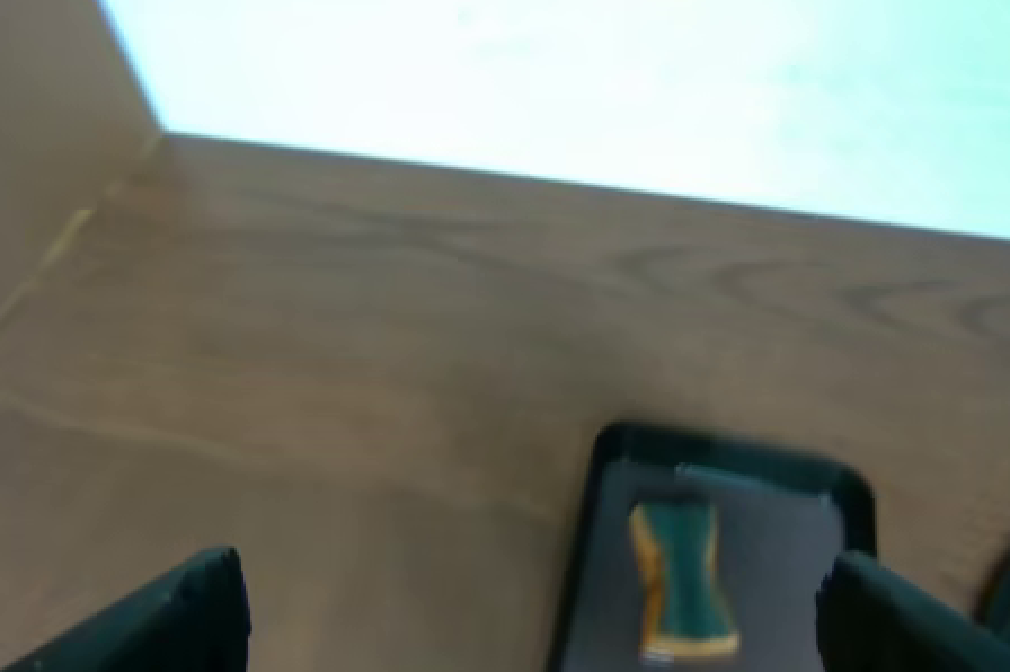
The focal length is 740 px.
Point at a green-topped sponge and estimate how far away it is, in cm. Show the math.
Pixel: (688, 632)
Edge pixels: (677, 498), (691, 660)
Apparent size = √((691 − 677)² + (660 − 498)²) = 163 px
Actual size ≈ 10.0 cm
Distance = focal length × actual size / apparent size = 740 × 10.0 / 163 = 45.4 cm
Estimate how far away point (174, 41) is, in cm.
70.5
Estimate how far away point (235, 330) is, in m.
0.621
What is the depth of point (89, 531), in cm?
51.0
